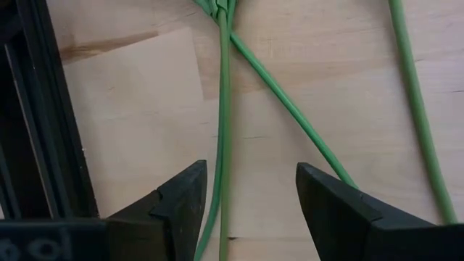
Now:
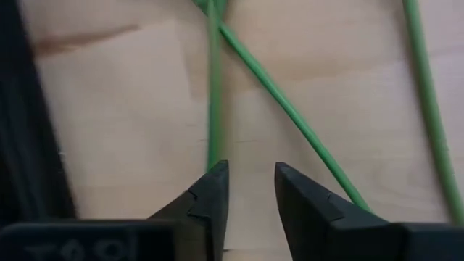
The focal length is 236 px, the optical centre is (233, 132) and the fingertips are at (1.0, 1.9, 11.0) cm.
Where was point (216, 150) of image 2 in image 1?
[227, 146]
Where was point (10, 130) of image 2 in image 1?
[40, 128]
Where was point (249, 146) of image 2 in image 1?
[257, 142]
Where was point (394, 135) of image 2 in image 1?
[386, 132]
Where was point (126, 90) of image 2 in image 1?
[143, 91]
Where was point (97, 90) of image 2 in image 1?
[116, 91]
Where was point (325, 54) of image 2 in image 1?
[324, 60]
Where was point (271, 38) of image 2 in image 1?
[275, 45]
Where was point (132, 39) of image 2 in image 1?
[149, 45]
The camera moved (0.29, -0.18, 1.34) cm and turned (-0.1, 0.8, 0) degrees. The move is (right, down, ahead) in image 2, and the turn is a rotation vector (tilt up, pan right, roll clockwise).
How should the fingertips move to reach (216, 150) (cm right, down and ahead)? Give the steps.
In image 1: (227, 146)
Lens distortion: small
Corrected for the turn = (227, 146) rotated by (0.1, -0.8, 0) degrees = (224, 146)
Parallax in x = 224 - 216 = 8 px, too small to triangulate
Depth ≈ 12.7 cm
Right of the camera = (x - centre x) · depth / focal length = (216 - 233) · 12.7 / 236 = -0.9 cm
Down from the camera = (y - centre y) · depth / focal length = (150 - 132) · 12.7 / 236 = 1.0 cm
From the fingertips = (right, down, depth) - fingertips = (-0.9, 1.0, 12.7) - (1.0, 1.9, 11.0) = (-1.9, -0.9, 1.7) cm
Between the fingers? no
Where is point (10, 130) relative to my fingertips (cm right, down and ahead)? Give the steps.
In image 1: (40, 128)
Lens distortion: small
Corrected for the turn = (40, 128) rotated by (0.1, -0.8, 0) degrees = (34, 128)
Parallax in x = 34 - 10 = 24 px
Pixels from centre = 34 - 233 = -199 px
Depth = (focal length · move right - pixels from centre · move ahead) / parallax = (236 · 0.29 - (-199) · 1.34) / 24 = (68.44 - (-266.66)) / 24 = 335.1 / 24 = 14.0 cm
Right of the camera ≈ -13.4 cm
Down from the camera ≈ -0.1 cm
From the fingertips = (right, down, depth) - fingertips = (-13.4, -0.1, 14.0) - (1.0, 1.9, 11.0) = (-14.4, -2.0, 3.0) cm
Between the fingers? no
